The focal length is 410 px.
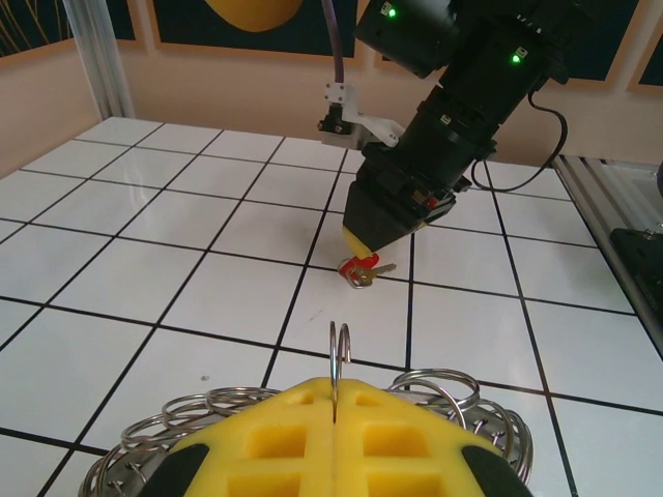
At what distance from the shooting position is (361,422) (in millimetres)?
72

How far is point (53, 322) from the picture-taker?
32.4 cm

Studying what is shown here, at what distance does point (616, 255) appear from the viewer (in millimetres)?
426

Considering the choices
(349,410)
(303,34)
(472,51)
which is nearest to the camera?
(349,410)

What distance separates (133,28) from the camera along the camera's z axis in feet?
2.09

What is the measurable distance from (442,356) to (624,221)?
33.2 centimetres

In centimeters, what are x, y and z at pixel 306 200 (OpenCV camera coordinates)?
(-2.8, -6.0, 48.8)

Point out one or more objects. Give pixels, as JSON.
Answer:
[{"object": "keyring", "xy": [435, 385]}]

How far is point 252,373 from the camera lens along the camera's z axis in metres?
0.30

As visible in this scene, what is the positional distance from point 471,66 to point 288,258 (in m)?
0.23

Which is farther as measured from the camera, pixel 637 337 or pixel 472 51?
pixel 637 337

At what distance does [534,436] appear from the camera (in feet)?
0.87

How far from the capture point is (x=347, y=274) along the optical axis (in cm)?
38.1

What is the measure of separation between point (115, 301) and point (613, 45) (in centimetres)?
66.6

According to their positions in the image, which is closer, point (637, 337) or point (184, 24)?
point (637, 337)

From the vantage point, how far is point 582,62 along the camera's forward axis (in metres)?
0.55

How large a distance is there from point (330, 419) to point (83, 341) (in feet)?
1.01

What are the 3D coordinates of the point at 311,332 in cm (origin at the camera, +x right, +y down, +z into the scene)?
(-1.5, 6.6, 32.8)
